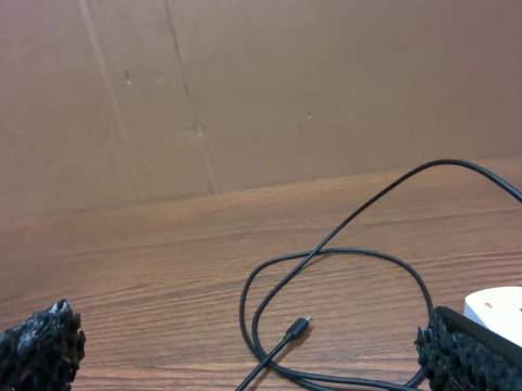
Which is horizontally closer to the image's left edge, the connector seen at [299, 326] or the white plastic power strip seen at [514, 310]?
the connector
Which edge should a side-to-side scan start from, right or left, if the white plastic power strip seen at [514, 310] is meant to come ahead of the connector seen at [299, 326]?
right
